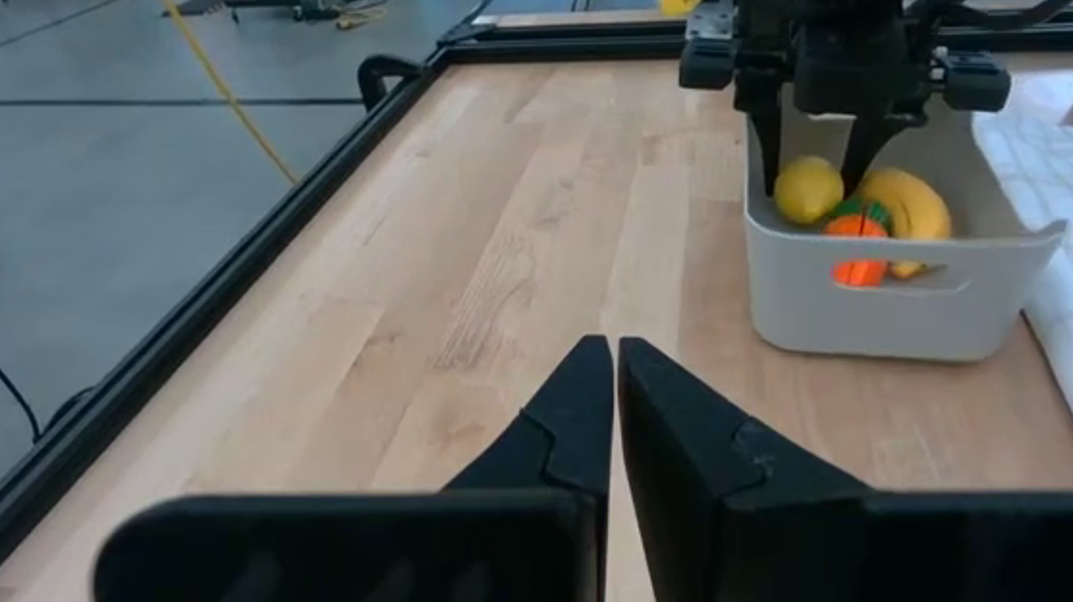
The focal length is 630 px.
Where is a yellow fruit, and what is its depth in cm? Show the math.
Position in the image: (807, 184)
Opposite edges: (783, 214), (831, 166)
Size in pixels = sqrt((831 - 783)^2 + (214 - 166)^2) = 68 px
True size: about 4.1 cm
Depth = focal length * true size / size in pixels = 630 * 4.1 / 68 = 38.0 cm
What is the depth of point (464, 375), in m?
0.365
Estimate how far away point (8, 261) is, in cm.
230.9
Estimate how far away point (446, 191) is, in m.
0.529
